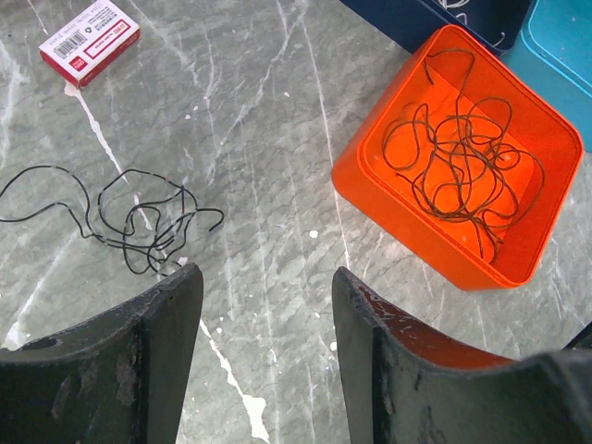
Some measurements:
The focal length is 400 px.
forward TCP travel left to the dark blue bin near (x=407, y=18) (centimeters): 31.9
the dark blue bin near (x=407, y=18) sideways correction (centimeters; use signs: + is right): 12.4
